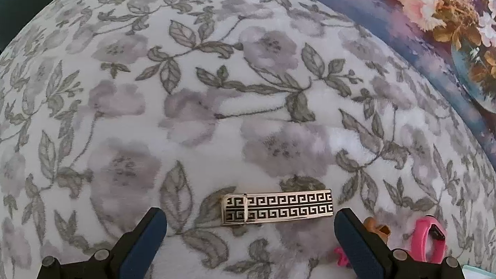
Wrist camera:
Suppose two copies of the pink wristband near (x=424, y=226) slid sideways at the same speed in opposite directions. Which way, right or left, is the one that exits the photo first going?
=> Right.
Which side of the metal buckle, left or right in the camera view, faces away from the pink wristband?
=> Left.
